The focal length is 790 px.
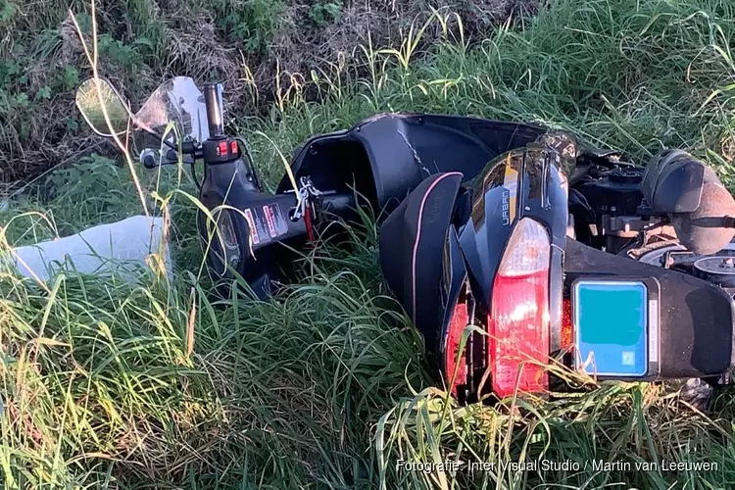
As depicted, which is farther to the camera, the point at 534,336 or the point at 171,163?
the point at 171,163

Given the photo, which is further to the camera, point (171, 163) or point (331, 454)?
point (171, 163)

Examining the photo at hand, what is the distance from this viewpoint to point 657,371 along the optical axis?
1.78 m

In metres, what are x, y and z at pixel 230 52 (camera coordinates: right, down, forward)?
(-0.90, -1.27, 5.23)

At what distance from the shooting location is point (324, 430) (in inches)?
86.0

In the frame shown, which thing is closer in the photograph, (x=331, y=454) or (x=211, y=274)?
(x=331, y=454)

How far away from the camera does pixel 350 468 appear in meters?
2.12

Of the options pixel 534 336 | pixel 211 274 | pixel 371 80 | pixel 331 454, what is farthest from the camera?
pixel 371 80

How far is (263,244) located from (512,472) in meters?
1.15

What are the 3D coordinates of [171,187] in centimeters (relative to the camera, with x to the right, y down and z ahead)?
(-87, -25, 352)

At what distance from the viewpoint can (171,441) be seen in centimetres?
216

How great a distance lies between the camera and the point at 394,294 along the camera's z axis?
7.80 feet

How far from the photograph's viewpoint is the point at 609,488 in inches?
77.1

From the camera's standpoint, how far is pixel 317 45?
526 cm

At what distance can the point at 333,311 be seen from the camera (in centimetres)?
247

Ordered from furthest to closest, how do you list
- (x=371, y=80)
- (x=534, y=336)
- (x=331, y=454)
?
1. (x=371, y=80)
2. (x=331, y=454)
3. (x=534, y=336)

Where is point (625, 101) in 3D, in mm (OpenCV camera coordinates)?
(1241, -690, 3814)

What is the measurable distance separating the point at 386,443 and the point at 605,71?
8.55 ft

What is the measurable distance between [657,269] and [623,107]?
82.6 inches

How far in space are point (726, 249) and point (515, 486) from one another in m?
0.87

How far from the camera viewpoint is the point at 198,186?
289 centimetres

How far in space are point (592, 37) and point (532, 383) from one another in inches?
104

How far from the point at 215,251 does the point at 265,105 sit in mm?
2596
